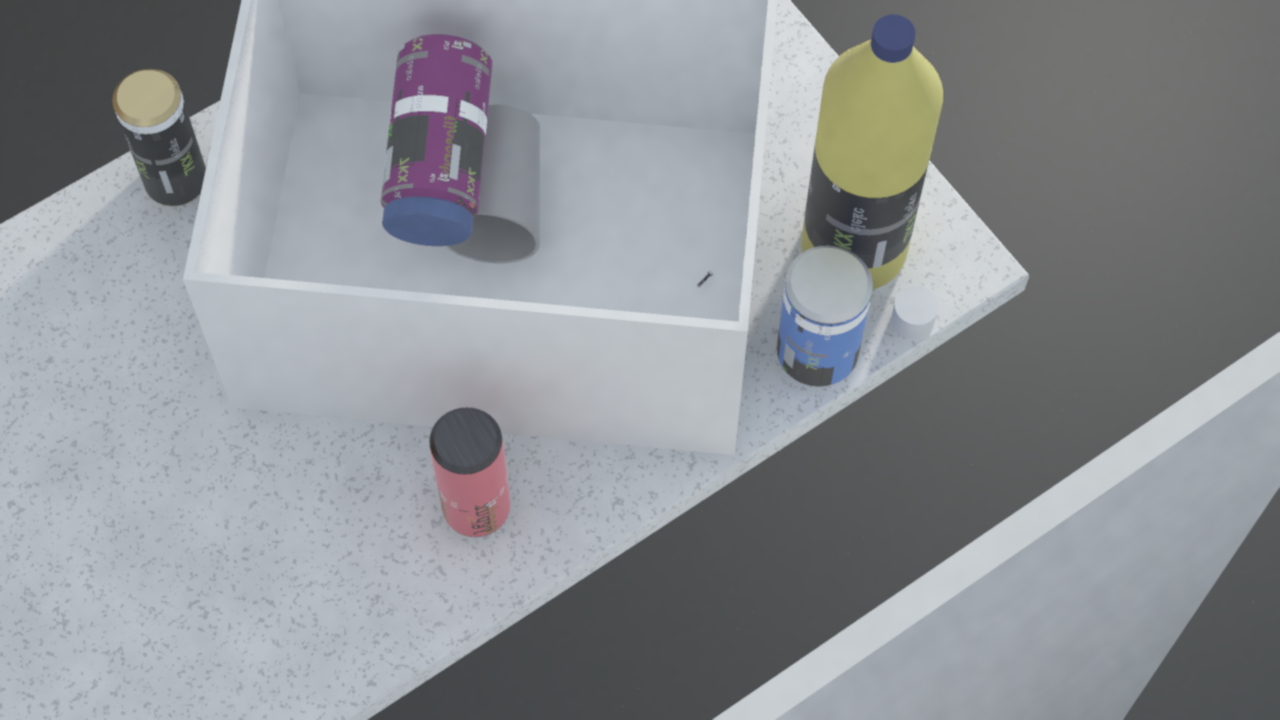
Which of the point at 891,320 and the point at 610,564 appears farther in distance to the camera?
the point at 610,564

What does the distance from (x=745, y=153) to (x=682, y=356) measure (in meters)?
0.322

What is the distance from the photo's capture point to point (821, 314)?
1714 mm

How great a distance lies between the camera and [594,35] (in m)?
1.812

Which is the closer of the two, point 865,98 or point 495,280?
point 865,98

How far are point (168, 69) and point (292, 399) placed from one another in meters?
1.130

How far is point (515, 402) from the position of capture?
1748mm

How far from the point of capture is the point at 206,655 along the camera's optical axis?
172.5 centimetres

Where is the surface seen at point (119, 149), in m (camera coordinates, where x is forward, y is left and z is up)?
(2.753, 0.627, 0.253)

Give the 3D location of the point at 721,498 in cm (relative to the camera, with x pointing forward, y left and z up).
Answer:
(256.1, -9.1, -15.5)

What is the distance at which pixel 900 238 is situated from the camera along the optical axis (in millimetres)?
1799

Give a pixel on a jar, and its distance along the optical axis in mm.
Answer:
[436, 140], 1742 mm

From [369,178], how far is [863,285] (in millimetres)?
441

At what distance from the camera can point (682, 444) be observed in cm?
178.8

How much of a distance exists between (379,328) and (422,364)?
6.1 cm

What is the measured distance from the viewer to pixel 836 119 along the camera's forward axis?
65.21 inches

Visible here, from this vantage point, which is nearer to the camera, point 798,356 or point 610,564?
point 798,356

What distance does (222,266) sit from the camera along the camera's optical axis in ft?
5.590
